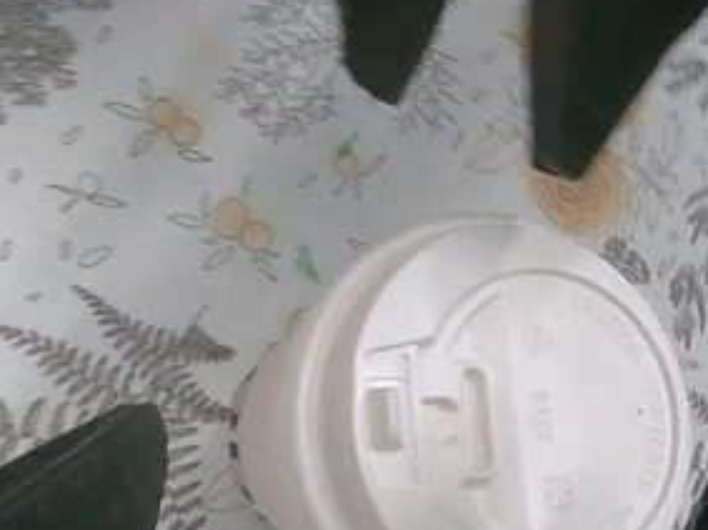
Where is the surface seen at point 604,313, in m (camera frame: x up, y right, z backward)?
(-0.010, 0.052, -0.200)

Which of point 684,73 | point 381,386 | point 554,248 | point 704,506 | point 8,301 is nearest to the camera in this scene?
point 381,386

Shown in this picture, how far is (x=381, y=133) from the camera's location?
0.329 m

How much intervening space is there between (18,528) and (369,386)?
0.079 meters

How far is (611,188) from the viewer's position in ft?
1.174

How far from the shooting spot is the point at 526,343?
19.1 cm

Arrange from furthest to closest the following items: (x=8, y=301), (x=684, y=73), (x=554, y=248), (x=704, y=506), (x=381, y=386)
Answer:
(x=684, y=73) > (x=704, y=506) > (x=8, y=301) > (x=554, y=248) > (x=381, y=386)

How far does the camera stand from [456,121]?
34.0cm

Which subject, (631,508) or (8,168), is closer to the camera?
(631,508)

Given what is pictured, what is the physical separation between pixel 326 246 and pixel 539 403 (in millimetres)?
138

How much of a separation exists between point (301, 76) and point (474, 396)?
167 millimetres

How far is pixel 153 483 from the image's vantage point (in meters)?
0.151

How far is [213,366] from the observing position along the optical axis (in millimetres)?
297

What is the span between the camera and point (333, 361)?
0.182m

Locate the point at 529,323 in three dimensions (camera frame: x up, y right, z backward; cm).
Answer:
(-1.2, 3.5, -19.3)

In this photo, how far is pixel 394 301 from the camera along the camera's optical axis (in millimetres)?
180

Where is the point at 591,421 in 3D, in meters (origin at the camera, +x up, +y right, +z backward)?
(-0.031, 0.048, -0.192)

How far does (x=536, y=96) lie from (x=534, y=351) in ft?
0.180

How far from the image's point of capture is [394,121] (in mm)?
331

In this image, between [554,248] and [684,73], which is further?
[684,73]

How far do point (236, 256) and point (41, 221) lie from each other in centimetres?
5.6

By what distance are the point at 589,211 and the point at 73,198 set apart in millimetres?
176

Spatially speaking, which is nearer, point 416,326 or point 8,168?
point 416,326
